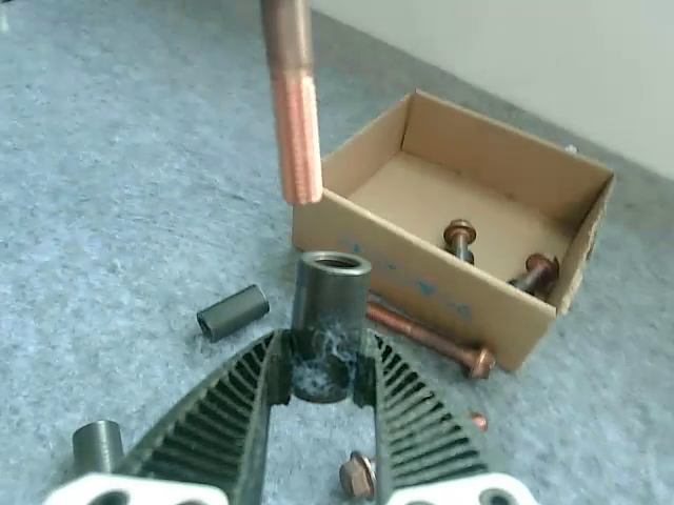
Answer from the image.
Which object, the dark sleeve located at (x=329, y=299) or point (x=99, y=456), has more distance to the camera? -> point (x=99, y=456)
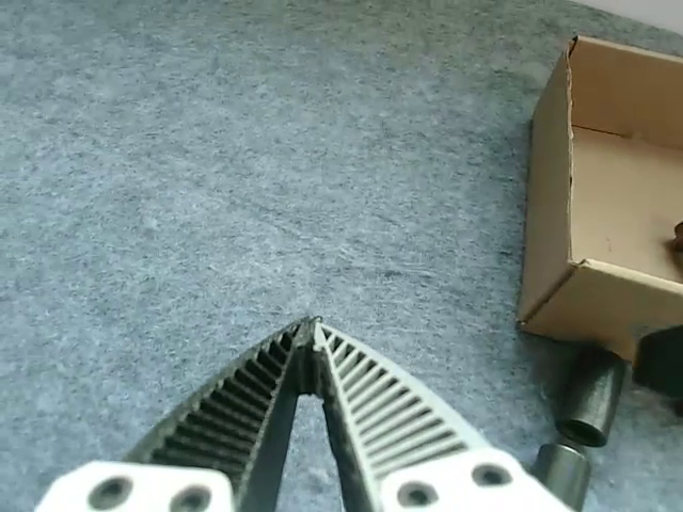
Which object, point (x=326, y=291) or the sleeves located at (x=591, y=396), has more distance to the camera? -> point (x=326, y=291)
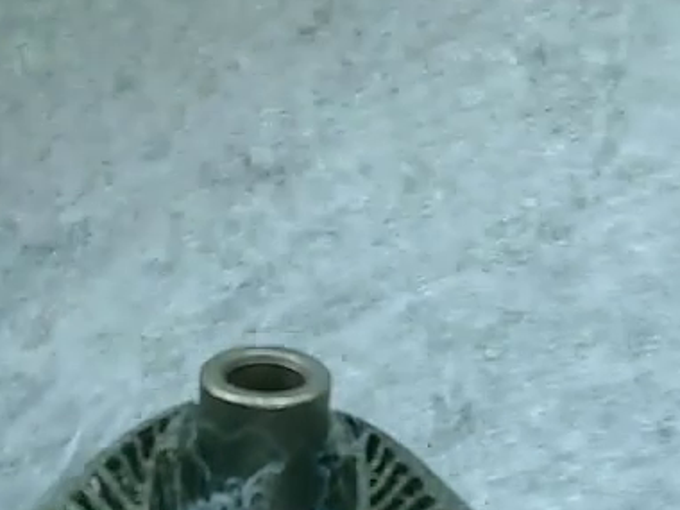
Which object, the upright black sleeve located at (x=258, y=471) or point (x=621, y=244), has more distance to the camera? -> point (x=621, y=244)
